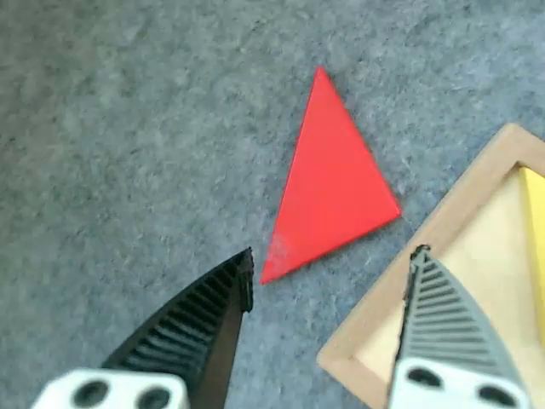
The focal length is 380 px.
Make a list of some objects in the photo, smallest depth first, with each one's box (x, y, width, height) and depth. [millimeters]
1. yellow block: [519, 167, 26, 180], 137 mm
2. wooden tray: [318, 124, 227, 285], 147 mm
3. red triangle block: [260, 66, 141, 218], 157 mm

